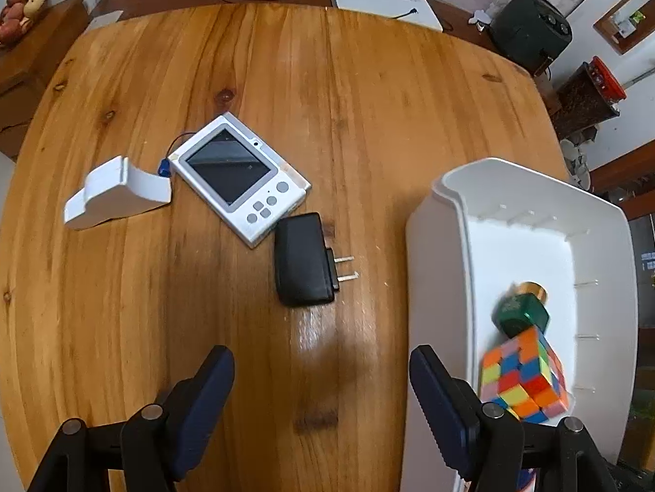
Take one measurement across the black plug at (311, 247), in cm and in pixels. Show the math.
True span ≈ 5.7 cm
Edges: (306, 214), (320, 303)
Span in the image = sqrt((320 - 306)^2 + (303 - 214)^2) = 90 px
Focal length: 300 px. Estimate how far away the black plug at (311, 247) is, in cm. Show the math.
Depth = focal length * true span / span in the image = 300 * 5.7 / 90 = 19.0 cm
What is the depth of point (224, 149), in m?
0.19
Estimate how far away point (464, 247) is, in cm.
13.7
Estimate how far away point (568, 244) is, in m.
0.26
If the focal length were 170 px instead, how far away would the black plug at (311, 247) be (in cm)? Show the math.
Depth = focal length * true span / span in the image = 170 * 5.7 / 90 = 10.8 cm
